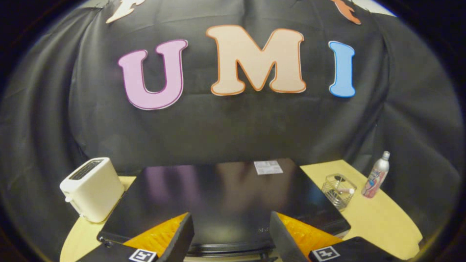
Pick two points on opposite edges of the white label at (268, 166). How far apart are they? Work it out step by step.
True span: about 5.2 cm
Endpoints: (255, 168), (280, 166)
Span in pixels = sqrt((280 - 255)^2 + (168 - 166)^2) = 25 px
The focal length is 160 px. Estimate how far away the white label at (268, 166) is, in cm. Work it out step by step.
Distance = focal length * true span / span in pixels = 160 * 5.2 / 25 = 33.3 cm
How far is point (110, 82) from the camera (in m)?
0.468
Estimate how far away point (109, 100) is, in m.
0.507
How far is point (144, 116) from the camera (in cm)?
56.1
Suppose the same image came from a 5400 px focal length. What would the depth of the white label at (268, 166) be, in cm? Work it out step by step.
Distance = focal length * true span / span in pixels = 5400 * 5.2 / 25 = 1123.2 cm
